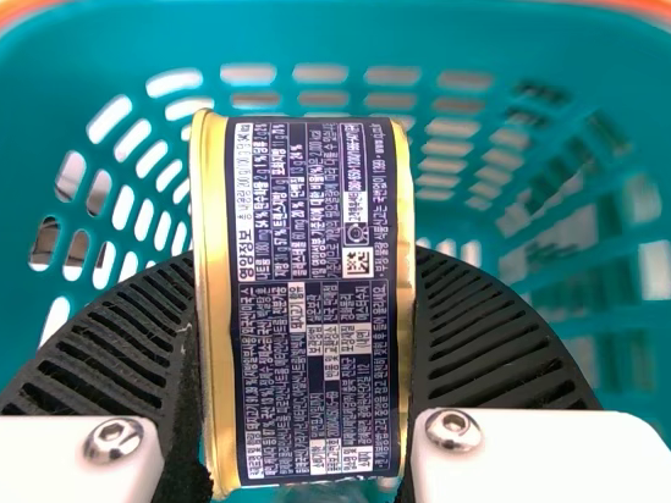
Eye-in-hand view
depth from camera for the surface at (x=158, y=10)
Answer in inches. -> 7.3 inches
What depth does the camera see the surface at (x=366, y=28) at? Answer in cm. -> 19.4 centimetres
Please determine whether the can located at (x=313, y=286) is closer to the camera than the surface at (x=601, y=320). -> yes
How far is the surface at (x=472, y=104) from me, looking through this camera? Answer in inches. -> 9.0 inches
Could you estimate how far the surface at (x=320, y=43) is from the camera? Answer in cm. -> 20.3 centimetres
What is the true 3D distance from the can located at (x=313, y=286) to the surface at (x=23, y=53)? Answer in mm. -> 149 millimetres
